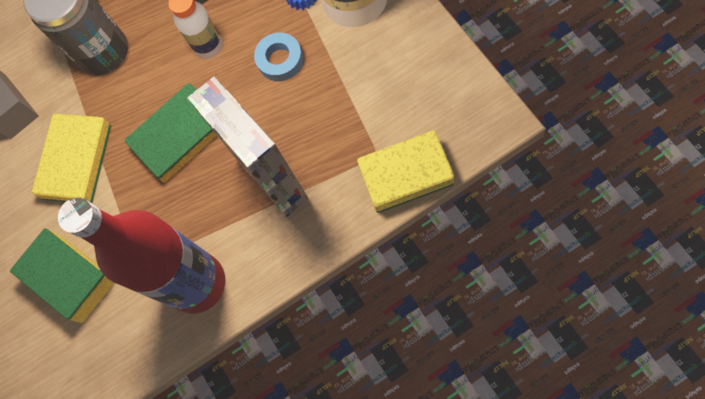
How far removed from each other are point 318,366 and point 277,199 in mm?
971

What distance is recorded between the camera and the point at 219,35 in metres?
0.972

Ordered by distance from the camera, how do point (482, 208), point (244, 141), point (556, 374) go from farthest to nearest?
1. point (482, 208)
2. point (556, 374)
3. point (244, 141)

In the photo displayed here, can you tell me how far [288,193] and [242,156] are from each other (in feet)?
0.423

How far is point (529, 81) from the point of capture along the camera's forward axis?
6.126 feet

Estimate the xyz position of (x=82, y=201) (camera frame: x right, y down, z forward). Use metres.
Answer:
(-0.225, 0.002, 0.605)

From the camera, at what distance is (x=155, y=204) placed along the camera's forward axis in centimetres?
92.5

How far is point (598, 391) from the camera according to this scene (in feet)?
5.335

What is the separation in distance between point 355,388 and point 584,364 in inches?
20.64

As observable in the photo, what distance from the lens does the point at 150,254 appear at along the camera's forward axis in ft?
2.252

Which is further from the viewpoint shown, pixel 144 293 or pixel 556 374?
pixel 556 374

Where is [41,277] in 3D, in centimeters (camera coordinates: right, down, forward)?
(-37.4, 9.3, 87.4)

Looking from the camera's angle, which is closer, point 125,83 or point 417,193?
point 417,193

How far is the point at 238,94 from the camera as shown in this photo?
3.138 feet

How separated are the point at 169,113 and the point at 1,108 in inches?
8.61

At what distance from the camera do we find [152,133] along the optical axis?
0.927m

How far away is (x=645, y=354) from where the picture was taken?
1.637m
